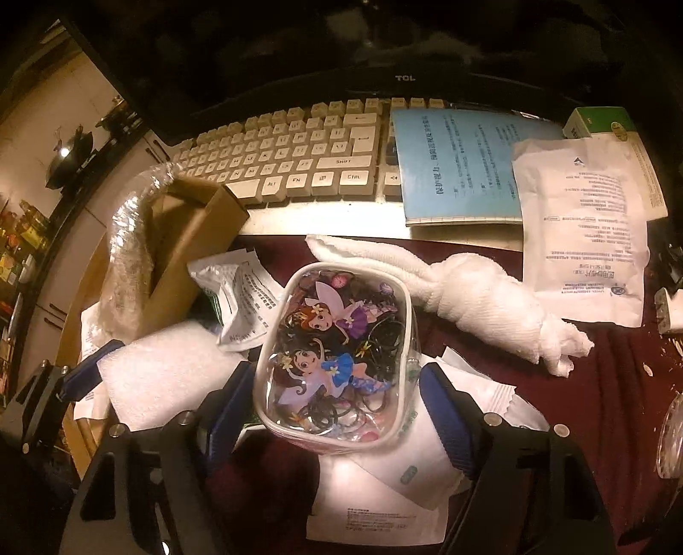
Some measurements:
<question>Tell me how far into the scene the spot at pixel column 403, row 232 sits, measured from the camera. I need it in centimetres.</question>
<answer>It's roughly 18.8 centimetres from the lens.</answer>
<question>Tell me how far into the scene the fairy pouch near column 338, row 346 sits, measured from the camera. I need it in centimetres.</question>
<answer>It's roughly 12.0 centimetres from the lens.</answer>
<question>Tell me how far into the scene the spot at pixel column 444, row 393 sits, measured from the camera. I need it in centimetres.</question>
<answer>It's roughly 9.0 centimetres from the lens.</answer>
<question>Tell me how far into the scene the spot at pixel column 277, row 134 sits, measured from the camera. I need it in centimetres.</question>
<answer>It's roughly 23.2 centimetres from the lens.</answer>
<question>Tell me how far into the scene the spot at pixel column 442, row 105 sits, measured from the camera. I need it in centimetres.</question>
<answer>It's roughly 18.7 centimetres from the lens.</answer>
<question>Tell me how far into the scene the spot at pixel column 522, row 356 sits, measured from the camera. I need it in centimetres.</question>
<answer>It's roughly 11.3 centimetres from the lens.</answer>
